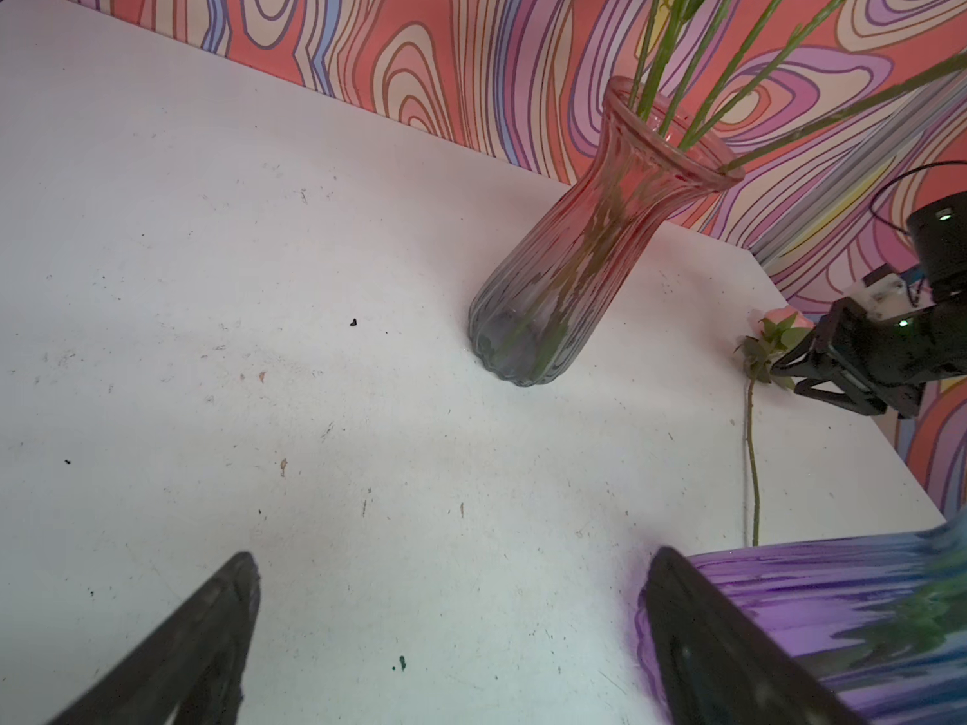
Relative to the claw's center line in the wrist camera, how far up or down is the vase at (x=897, y=621)? Reply in plain English.
Moving 10.1 centimeters down aligns it.
The vase at (x=897, y=621): left or right of the hand? Reply in plain English.
Right, judging by the image.
How far should I advance the hand so its fingertips are level with the vase at (x=897, y=621)? Reply in plain English.
Close to 5.1 centimeters.
